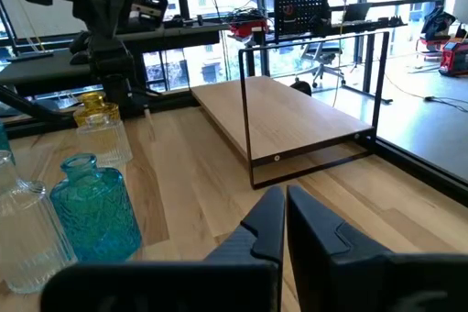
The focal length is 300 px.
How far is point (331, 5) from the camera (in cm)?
251.1
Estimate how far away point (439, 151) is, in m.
2.154
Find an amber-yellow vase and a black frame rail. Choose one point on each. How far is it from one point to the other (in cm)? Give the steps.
Amber-yellow vase: pixel (94, 106), depth ~ 48.1 cm
Black frame rail: pixel (364, 136), depth ~ 44.9 cm
Offset in the image plane ~ 43.1 cm
Depth offset = 48.1 - 44.9 = 3.2 cm
Total distance = sqrt(offset in the image plane**2 + depth offset**2) = sqrt(43.1**2 + 3.2**2) = 43.2 cm
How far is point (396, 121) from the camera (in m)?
2.687
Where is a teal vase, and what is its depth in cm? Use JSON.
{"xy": [90, 198], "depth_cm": 26.3}
